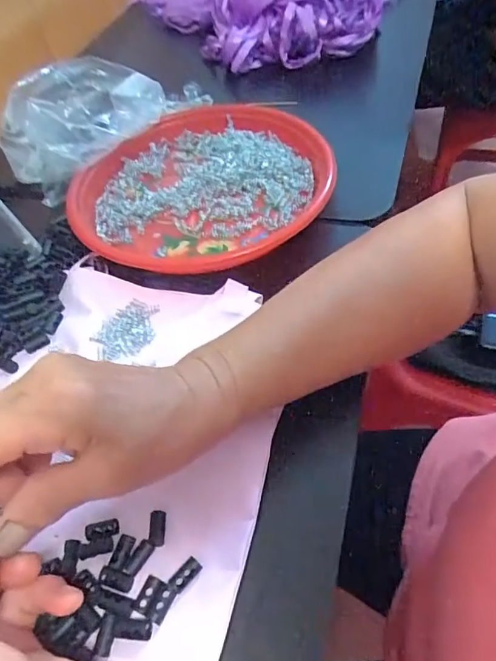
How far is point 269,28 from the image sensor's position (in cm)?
56.7

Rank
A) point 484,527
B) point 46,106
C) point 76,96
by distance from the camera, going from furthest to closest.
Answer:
point 76,96 > point 46,106 > point 484,527

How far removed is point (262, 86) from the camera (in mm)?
654

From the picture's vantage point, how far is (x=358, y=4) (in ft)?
1.849

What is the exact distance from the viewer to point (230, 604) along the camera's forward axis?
248 mm

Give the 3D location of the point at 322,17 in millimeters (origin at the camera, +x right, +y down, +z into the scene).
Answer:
(86, -361, 553)

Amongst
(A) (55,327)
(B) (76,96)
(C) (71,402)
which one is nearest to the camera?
(C) (71,402)

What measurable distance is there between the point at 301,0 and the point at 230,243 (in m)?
0.349

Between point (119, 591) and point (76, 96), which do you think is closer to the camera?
point (119, 591)

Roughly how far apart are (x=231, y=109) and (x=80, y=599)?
1.485 feet

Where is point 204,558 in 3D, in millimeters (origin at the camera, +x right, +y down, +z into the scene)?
(-24, 126, 266)

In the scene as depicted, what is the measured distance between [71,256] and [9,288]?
60mm

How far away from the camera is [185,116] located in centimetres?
51.1

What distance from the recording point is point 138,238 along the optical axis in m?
0.422

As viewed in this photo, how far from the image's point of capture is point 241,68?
2.016 ft

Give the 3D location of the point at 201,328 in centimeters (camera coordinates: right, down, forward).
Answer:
(-3.4, -0.2, 34.9)

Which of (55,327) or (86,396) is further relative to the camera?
(55,327)

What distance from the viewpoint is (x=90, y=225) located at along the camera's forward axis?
421 mm

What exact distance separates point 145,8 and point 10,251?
0.496 metres

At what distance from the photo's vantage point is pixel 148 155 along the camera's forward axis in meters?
0.495

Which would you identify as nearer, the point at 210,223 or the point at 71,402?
the point at 71,402

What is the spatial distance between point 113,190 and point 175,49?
14.37 inches

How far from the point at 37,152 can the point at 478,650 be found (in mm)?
507
